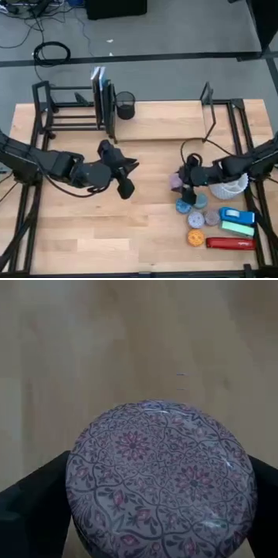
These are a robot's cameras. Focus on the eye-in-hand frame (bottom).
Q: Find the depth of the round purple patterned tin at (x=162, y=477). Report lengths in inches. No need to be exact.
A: 3in
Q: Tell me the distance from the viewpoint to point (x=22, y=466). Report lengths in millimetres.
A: 163mm
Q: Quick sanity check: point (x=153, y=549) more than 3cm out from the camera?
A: Yes
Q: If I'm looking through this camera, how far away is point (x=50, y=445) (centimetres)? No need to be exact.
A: 17cm
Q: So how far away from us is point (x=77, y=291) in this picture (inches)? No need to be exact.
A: 9in
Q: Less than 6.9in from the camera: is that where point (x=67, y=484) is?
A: Yes
